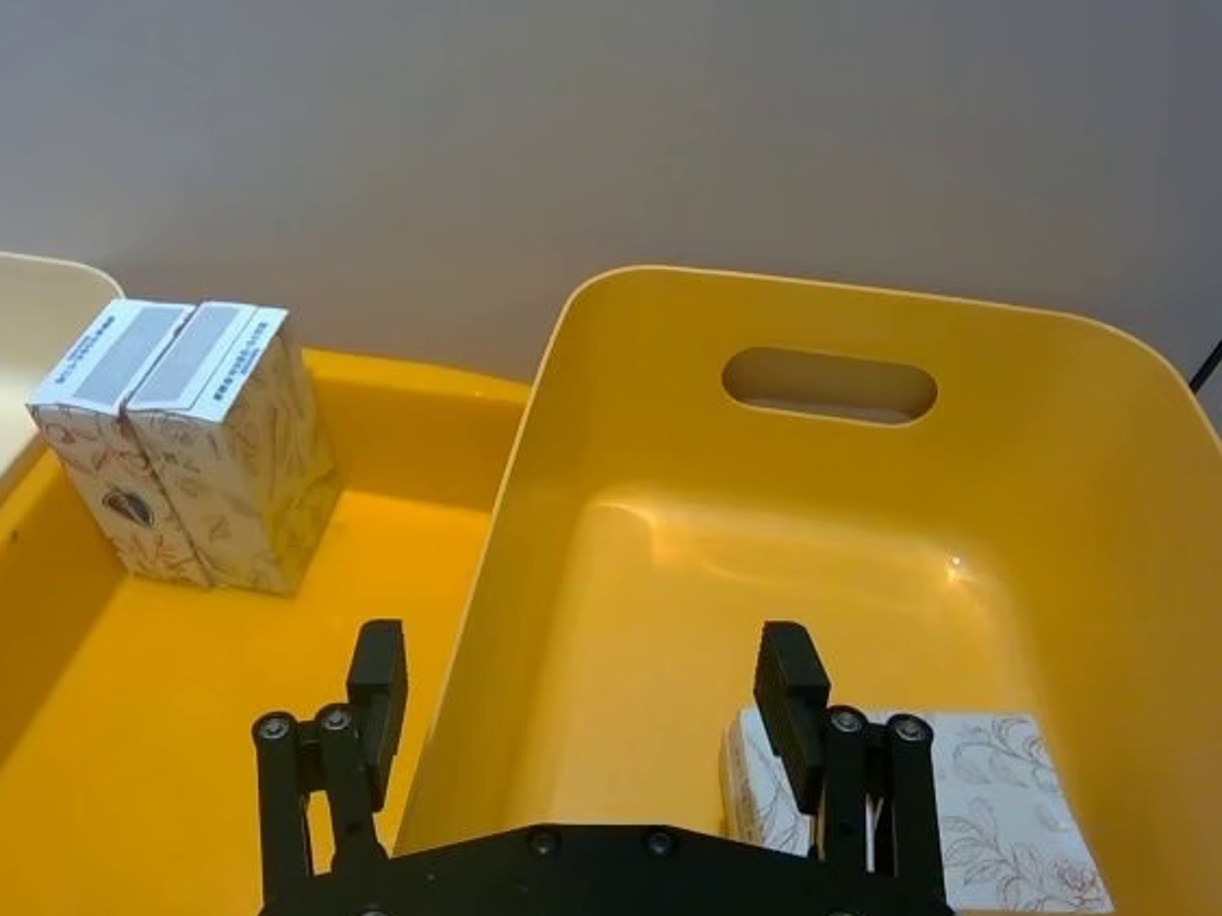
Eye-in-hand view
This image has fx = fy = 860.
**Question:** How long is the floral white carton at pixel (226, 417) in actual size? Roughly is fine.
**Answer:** 11 centimeters

